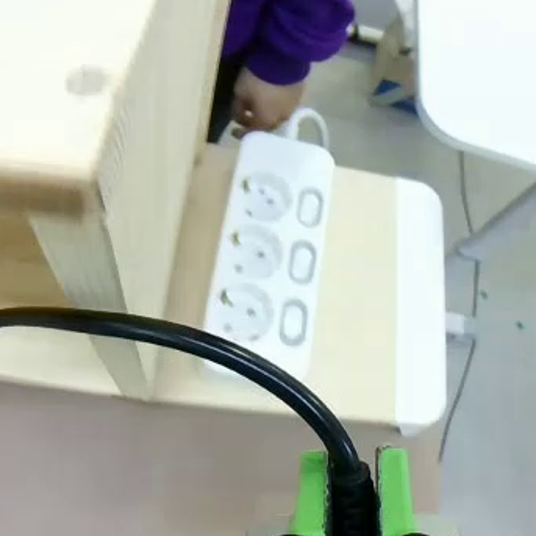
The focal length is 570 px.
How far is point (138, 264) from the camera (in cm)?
17.1
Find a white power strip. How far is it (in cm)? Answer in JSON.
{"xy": [271, 249], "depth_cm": 37.5}
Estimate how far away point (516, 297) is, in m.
1.652
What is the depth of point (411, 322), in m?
0.429
